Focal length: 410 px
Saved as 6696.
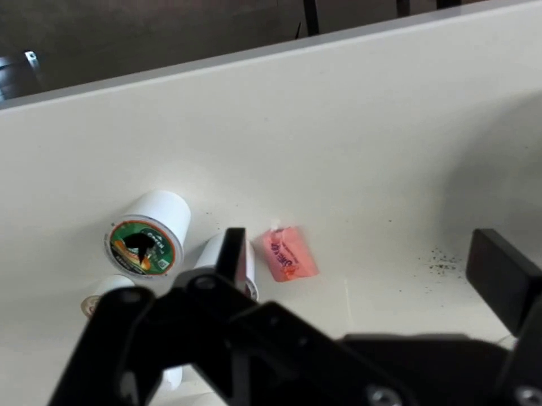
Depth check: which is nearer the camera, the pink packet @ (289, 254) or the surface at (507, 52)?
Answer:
the surface at (507, 52)
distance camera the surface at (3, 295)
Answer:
~34.7 centimetres
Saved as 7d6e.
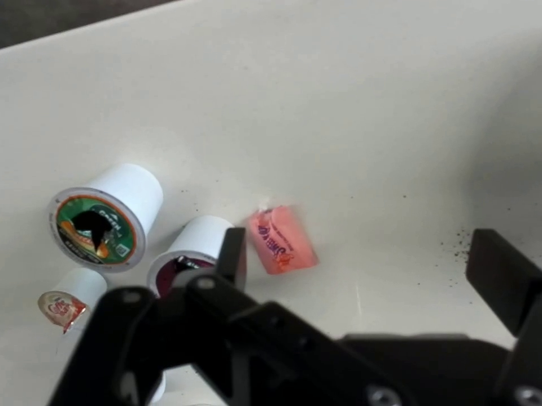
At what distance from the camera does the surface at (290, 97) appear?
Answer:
~20.7 centimetres
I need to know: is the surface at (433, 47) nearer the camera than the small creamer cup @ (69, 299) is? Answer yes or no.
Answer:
yes
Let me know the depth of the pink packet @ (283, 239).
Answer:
~24.1 centimetres
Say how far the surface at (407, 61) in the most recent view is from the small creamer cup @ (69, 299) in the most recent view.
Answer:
~23.2 centimetres
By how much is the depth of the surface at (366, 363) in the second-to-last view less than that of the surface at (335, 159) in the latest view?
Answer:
14.5 centimetres
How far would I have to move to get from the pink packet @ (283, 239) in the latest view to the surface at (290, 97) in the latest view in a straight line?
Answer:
~8.2 centimetres
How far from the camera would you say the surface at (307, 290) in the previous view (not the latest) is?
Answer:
~31.6 centimetres
